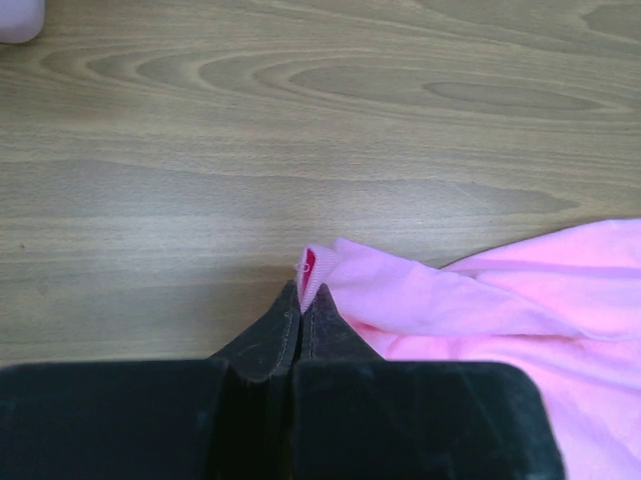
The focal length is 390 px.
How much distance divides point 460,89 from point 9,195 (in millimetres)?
293

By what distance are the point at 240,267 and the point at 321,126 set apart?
10.5 cm

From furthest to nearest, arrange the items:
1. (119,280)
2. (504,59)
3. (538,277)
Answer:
(504,59)
(538,277)
(119,280)

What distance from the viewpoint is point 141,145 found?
231mm

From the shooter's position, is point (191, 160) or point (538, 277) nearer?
point (191, 160)

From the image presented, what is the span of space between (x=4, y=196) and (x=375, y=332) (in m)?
0.23

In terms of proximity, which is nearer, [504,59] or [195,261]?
[195,261]

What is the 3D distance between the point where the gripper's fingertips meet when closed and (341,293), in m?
0.09

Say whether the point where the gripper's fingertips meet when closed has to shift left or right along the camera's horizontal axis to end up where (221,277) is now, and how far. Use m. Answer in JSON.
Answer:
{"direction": "left", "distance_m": 0.056}

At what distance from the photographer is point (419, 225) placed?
0.27 m

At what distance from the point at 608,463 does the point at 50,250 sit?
1.250ft

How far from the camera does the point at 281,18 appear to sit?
254 millimetres

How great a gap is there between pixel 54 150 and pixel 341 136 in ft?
0.56

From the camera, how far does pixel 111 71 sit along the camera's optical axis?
0.23 m

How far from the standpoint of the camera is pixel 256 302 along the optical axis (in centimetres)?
24.2

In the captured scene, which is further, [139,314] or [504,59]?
[504,59]

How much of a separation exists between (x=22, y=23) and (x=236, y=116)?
113mm

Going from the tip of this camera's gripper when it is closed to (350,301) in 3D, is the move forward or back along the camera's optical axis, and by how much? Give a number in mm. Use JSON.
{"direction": "forward", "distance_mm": 84}

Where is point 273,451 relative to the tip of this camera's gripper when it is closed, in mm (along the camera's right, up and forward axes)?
(-2, -17, -86)

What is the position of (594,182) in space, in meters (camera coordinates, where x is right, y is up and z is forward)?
(0.213, 0.050, 0.304)

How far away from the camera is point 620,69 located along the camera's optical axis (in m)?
0.32

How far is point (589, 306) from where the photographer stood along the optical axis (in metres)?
0.28

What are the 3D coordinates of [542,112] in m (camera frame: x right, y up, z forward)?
(0.167, 0.102, 0.296)

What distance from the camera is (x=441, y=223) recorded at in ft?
0.89

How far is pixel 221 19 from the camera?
0.24 meters

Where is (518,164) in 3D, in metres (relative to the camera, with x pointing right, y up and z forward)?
(0.145, 0.060, 0.289)

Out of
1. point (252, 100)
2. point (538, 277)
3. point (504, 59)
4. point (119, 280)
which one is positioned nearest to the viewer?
point (119, 280)
